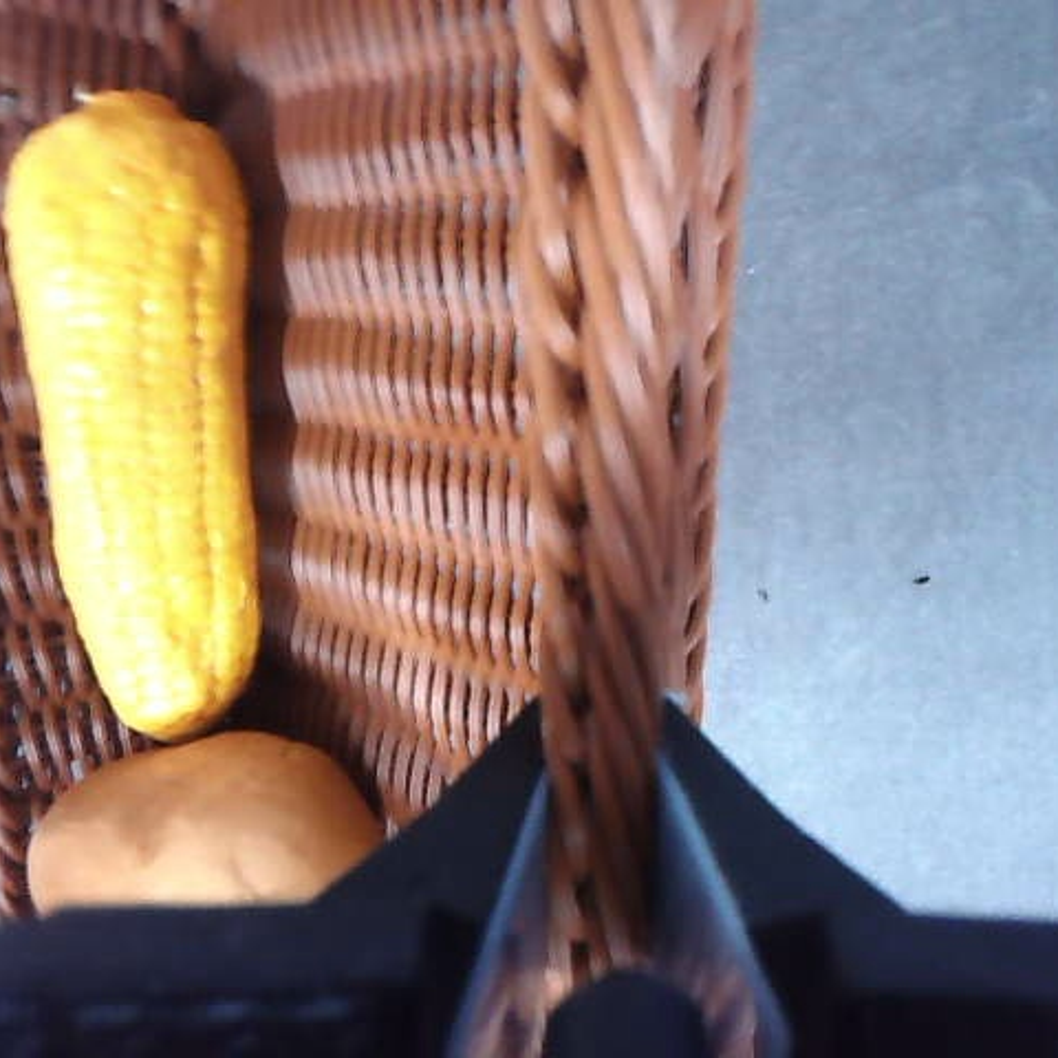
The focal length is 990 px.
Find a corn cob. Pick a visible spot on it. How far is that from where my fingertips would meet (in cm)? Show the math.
Where the fingertips would meet: pixel (611, 717), depth ≈ 13.4 cm
Corn cob: pixel (139, 397), depth ≈ 19.4 cm
Ahead = object depth − fingertip depth = 19.4 − 13.4 = 6.0 cm
Right of the fingertips ≈ -9.2 cm
Down from the fingertips ≈ -5.1 cm
Total distance = √(ahead² + right² + down²) = √(6.0² + (-9.2)² + (-5.1)²) = 12.1 cm
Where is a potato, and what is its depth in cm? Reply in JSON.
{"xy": [201, 823], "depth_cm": 19.2}
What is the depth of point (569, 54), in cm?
10.0
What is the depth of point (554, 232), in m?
0.104
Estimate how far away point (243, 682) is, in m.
0.217
